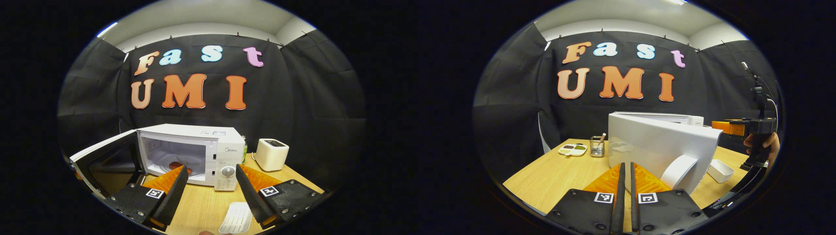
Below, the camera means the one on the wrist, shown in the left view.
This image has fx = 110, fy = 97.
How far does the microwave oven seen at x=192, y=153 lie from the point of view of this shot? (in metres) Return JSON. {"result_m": 0.61}
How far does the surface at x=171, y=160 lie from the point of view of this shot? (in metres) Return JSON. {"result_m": 0.51}
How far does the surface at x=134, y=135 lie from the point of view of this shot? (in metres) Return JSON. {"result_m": 0.34}
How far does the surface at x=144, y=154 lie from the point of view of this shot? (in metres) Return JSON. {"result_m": 0.38}
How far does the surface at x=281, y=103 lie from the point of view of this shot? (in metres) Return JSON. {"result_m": 0.74}
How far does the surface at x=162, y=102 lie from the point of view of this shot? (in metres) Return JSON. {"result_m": 0.81}
